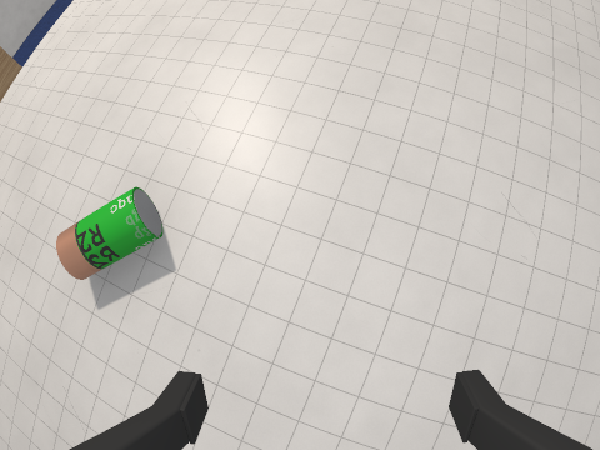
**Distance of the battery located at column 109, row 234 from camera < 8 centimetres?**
No

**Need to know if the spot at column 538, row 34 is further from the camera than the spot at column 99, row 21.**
No

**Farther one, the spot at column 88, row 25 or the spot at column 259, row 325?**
The spot at column 88, row 25

